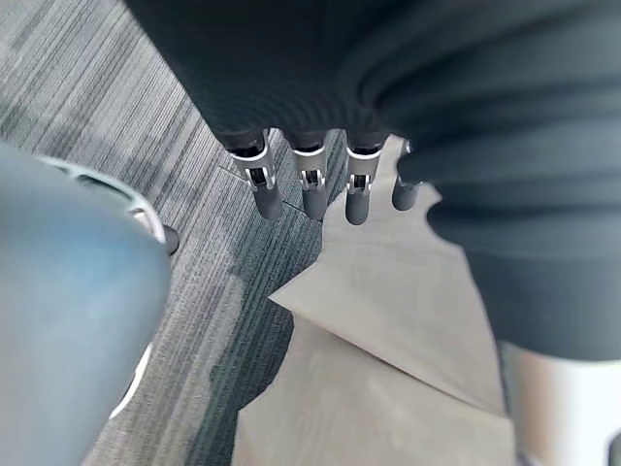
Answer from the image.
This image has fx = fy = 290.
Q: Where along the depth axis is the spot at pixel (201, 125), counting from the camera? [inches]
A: 20.0 inches
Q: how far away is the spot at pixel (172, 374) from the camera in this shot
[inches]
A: 18.6 inches
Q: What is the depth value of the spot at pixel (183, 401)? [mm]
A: 478 millimetres
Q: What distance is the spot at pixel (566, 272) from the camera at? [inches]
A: 2.0 inches
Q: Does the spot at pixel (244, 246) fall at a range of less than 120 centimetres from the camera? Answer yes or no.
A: yes
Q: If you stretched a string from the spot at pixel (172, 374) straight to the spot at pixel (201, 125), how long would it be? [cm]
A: 41.6 centimetres
